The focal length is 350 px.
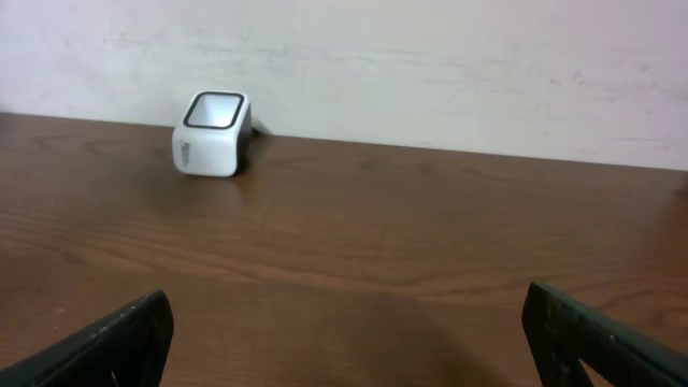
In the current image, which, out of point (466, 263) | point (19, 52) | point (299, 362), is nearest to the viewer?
point (299, 362)

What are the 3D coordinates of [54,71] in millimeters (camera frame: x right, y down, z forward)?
(-491, -206, 591)

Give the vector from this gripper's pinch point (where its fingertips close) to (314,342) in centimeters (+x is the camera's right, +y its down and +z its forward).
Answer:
(-2.0, 8.2, 17.5)

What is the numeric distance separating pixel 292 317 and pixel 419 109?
0.381 metres

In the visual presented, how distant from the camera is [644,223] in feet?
1.368

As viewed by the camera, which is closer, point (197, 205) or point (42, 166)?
point (197, 205)

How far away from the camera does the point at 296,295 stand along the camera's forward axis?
0.309 metres

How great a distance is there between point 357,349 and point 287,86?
1.366 ft

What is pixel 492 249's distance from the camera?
0.367 m

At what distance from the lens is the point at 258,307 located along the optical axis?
0.296 metres

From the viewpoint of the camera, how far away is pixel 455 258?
0.354 m

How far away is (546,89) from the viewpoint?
0.504 m

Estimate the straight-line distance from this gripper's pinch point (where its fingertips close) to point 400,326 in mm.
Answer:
209

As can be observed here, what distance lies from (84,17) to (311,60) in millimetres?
362

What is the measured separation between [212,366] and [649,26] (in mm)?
631

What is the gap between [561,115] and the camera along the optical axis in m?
0.520

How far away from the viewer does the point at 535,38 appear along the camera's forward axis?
472 millimetres

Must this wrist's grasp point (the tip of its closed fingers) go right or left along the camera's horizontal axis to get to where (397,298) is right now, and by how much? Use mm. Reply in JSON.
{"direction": "right", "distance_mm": 50}

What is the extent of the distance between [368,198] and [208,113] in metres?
0.246

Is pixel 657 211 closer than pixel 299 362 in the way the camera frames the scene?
No

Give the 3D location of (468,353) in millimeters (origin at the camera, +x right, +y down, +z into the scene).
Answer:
(97, 123, 265)

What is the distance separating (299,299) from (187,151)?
258 millimetres

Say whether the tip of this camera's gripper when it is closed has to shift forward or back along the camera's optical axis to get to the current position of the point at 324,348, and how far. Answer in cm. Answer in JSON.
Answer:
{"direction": "forward", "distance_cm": 16.9}

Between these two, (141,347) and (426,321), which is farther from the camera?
(426,321)

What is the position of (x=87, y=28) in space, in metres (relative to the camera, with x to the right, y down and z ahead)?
(-0.400, -0.259, 0.546)

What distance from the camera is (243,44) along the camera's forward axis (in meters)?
0.527

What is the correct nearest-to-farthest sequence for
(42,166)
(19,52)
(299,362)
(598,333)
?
1. (598,333)
2. (299,362)
3. (42,166)
4. (19,52)
